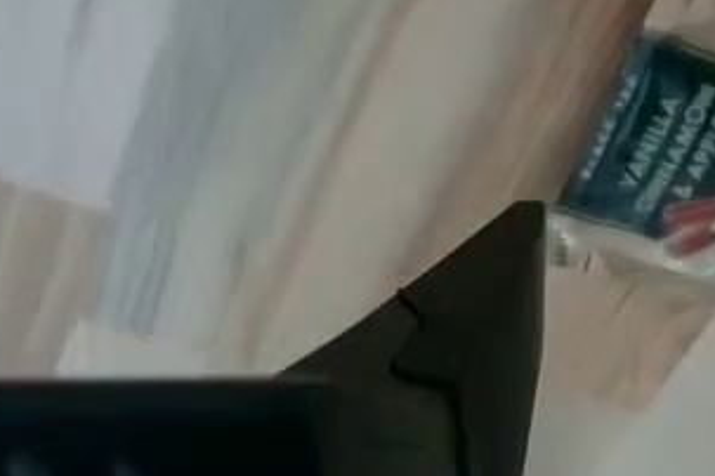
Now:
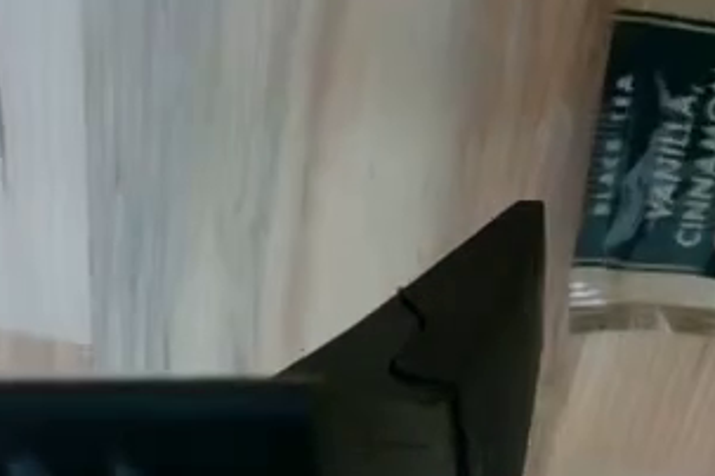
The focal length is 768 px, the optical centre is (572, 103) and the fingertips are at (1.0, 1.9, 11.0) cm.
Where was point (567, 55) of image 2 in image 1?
[592, 52]
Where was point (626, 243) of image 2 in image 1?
[597, 202]
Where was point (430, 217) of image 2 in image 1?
[450, 150]
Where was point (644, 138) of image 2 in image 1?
[634, 125]
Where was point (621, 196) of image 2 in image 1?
[603, 165]
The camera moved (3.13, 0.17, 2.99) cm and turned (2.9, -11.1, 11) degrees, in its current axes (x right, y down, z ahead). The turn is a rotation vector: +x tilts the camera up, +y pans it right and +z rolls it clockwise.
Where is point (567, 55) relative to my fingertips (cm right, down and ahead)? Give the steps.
Same point in image 1: (592, 52)
Lens distortion: small
With the camera's turn undone = (592, 52) rotated by (-2.9, 11.1, -11) degrees = (736, 73)
Parallax in x = 736 − 567 = 169 px
Pixels from centre = 736 − 572 = 164 px
Depth = (focal length × move right − pixels from centre × move ahead) ÷ parallax = (768 × 3.13 − 164 × 2.99) ÷ 169 = (2403.84 − 490.36) ÷ 169 = 1913.48 ÷ 169 = 11.3 cm
Right of the camera = (x − centre x) × depth ÷ focal length = (567 − 572) × 11.3 ÷ 768 = -0.1 cm
Down from the camera = (y − centre y) × depth ÷ focal length = (55 − 103) × 11.3 ÷ 768 = -0.7 cm
From the fingertips = (right, down, depth) − fingertips = (-0.1, -0.7, 11.3) − (1.0, 1.9, 11.0) = (-1.1, -2.6, 0.3) cm
Between the fingers? no
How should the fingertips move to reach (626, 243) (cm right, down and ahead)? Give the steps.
Same point in image 1: (597, 202)
Lens distortion: small
With the camera's turn undone = (597, 202) rotated by (-2.9, 11.1, -11) degrees = (772, 224)
Parallax in x = 772 − 626 = 146 px
Pixels from centre = 772 − 572 = 200 px
Depth = (focal length × move right − pixels from centre × move ahead) ÷ parallax = (768 × 3.13 − 200 × 2.99) ÷ 146 = (2403.84 − 598) ÷ 146 = 1805.84 ÷ 146 = 12.4 cm
Right of the camera = (x − centre x) × depth ÷ focal length = (626 − 572) × 12.4 ÷ 768 = 0.9 cm
Down from the camera = (y − centre y) × depth ÷ focal length = (243 − 103) × 12.4 ÷ 768 = 2.3 cm
From the fingertips = (right, down, depth) − fingertips = (0.9, 2.3, 12.4) − (1.0, 1.9, 11.0) = (-0.1, 0.4, 1.4) cm
Between the fingers? maybe
